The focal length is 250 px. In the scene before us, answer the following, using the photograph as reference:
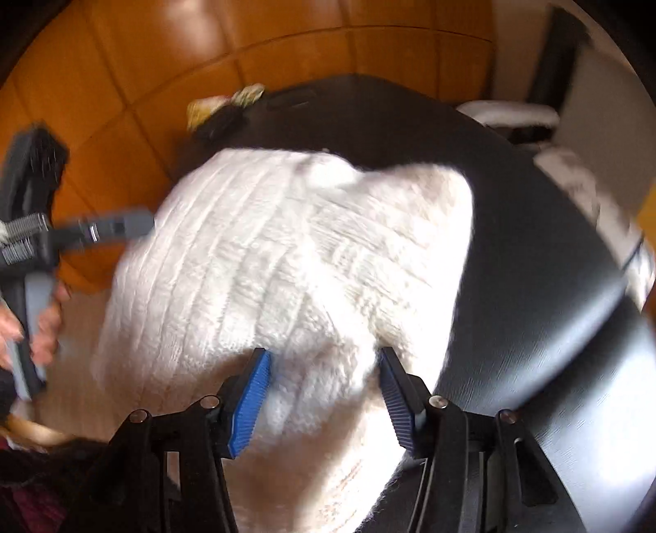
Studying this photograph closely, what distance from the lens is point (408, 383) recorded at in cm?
8.4

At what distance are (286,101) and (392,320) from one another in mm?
577

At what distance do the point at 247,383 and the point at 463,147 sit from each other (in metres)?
0.356

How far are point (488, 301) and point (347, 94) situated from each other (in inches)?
19.98

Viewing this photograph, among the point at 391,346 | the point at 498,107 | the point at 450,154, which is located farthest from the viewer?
the point at 498,107

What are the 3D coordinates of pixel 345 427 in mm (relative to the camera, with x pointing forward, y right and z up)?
(100, 10, -64)

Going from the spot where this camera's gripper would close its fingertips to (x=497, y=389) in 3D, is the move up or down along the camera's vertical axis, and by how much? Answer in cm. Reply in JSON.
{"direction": "down", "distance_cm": 3.1}

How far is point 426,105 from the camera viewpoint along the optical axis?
353 mm

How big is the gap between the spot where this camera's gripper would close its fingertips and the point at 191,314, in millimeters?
81

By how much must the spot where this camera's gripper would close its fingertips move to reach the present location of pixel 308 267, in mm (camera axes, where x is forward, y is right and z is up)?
(4, -8, 46)

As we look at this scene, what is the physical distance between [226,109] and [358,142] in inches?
14.09

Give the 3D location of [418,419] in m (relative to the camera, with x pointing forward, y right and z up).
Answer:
(0.067, 0.030, -0.042)

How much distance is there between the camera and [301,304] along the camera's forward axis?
0.125 metres

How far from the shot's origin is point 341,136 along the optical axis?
0.313 meters

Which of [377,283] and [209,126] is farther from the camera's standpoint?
[209,126]

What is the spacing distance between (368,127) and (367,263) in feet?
0.969

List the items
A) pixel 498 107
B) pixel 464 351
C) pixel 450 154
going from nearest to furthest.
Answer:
pixel 464 351, pixel 450 154, pixel 498 107

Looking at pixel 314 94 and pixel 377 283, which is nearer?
pixel 377 283

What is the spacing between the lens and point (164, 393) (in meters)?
0.123

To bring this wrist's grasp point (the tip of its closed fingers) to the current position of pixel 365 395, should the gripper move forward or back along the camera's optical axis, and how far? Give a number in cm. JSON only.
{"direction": "back", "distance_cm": 2.5}

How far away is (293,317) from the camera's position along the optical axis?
12.4 cm

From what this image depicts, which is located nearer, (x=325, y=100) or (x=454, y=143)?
(x=454, y=143)

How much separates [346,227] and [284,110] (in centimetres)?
43.8

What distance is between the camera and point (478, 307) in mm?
155

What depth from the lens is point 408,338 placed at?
0.114m

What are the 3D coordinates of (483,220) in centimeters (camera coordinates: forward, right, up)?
(19.3, 15.0, 6.0)

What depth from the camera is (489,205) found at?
7.93 inches
